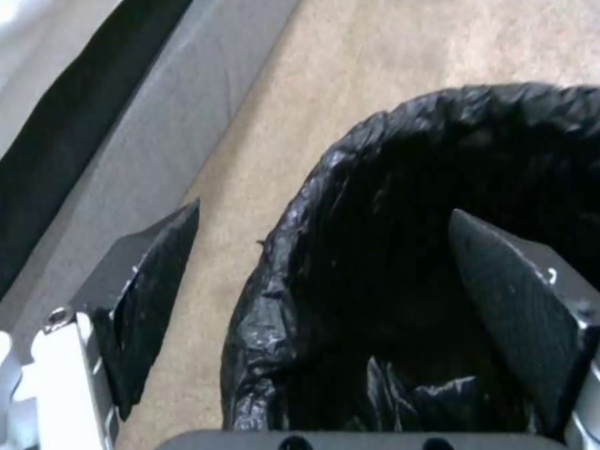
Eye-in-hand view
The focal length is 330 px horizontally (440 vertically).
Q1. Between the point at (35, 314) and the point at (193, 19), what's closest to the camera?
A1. The point at (35, 314) is nearer the lens.

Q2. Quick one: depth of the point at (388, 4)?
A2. Roughly 69.2 centimetres from the viewpoint.

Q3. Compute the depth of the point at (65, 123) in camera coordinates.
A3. 28.7 centimetres from the camera.

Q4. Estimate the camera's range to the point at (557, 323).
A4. It's 7.4 centimetres away.

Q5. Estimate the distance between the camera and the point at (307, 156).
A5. Looks like 55.1 centimetres.

